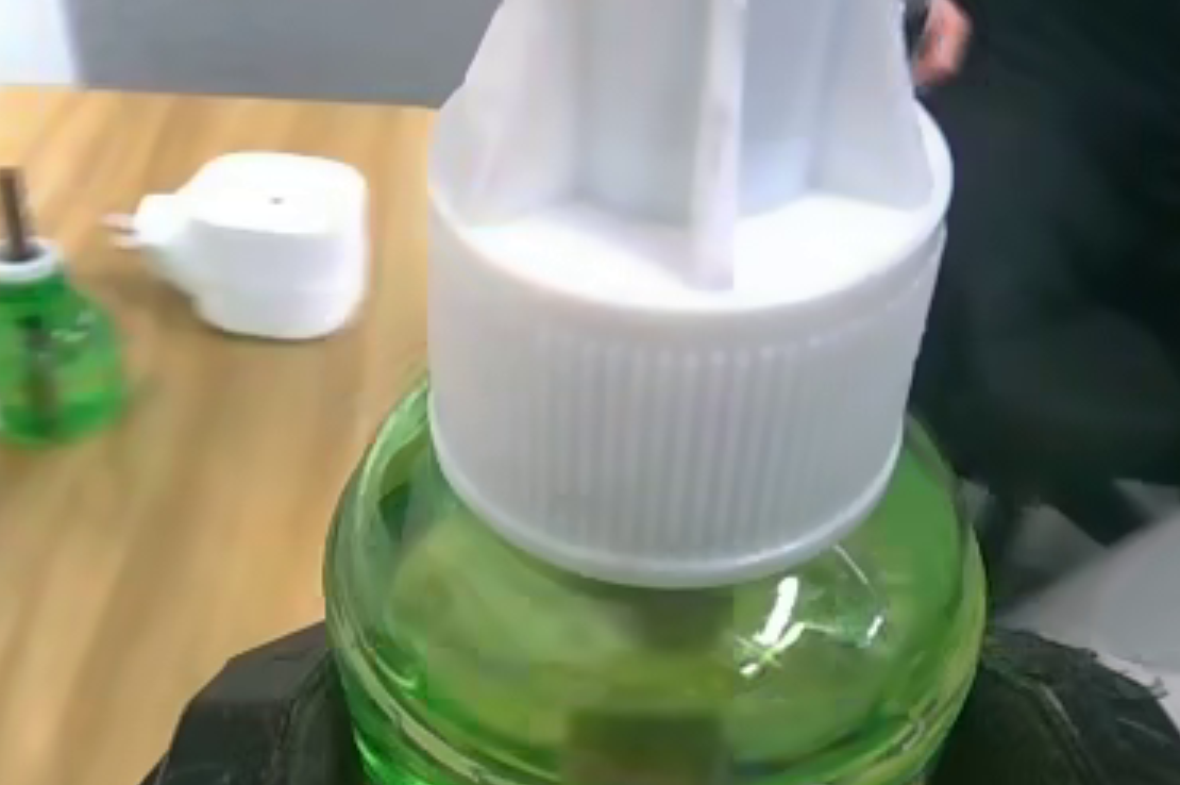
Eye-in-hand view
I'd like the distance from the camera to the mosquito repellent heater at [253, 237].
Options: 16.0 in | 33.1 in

16.0 in

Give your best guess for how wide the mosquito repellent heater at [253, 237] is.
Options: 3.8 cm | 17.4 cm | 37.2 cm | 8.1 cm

8.1 cm

